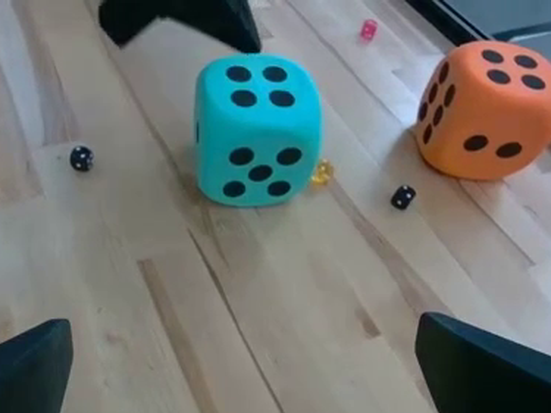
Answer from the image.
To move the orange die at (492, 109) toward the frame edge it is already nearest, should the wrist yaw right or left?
Left
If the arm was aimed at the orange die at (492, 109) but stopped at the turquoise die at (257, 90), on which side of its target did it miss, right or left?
Left
